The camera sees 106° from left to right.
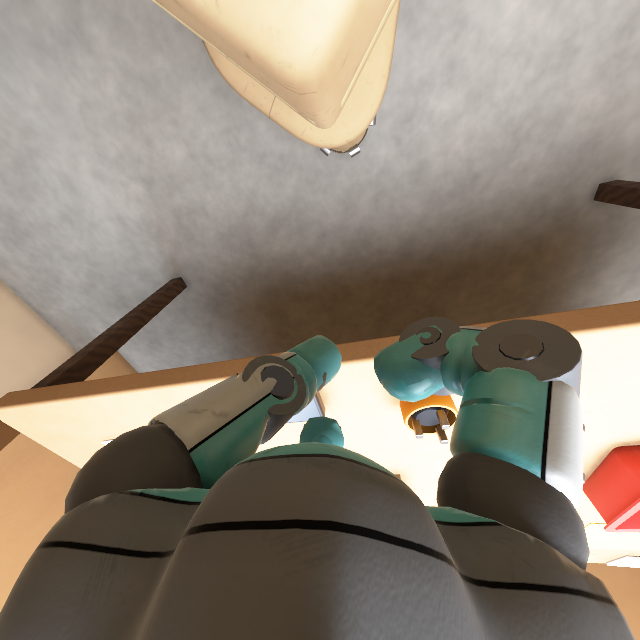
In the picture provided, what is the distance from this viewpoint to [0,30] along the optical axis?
76.0 centimetres

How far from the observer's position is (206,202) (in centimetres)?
101.7

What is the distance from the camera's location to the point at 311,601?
0.02m

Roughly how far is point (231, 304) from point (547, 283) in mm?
1566

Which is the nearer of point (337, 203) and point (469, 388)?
point (469, 388)

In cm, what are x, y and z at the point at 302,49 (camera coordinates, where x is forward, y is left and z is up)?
(8.2, 0.6, 9.2)

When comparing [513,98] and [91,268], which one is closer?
[513,98]

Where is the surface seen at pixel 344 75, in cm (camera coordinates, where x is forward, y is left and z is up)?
(14.4, -1.5, 14.6)

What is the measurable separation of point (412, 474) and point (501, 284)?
989 mm

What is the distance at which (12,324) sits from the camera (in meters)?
1.31

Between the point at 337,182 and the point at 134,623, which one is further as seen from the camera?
the point at 337,182

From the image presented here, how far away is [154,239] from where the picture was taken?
1122 millimetres

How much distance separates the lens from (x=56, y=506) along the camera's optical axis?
116.1cm

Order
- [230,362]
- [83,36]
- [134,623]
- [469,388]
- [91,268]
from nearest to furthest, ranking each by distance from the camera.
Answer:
[134,623] < [469,388] < [230,362] < [83,36] < [91,268]

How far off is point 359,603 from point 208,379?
524mm

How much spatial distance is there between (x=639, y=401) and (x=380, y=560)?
0.73 m

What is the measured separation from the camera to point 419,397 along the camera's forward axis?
0.275 ft

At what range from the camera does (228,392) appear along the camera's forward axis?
6.8 centimetres

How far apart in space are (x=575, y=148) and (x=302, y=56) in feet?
4.23

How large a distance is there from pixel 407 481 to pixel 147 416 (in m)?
0.70

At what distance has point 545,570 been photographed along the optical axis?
3.5 cm

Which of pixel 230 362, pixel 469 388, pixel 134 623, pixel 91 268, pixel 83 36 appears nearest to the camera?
pixel 134 623

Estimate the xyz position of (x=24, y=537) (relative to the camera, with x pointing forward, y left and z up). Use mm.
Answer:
(1047, 1285, -946)
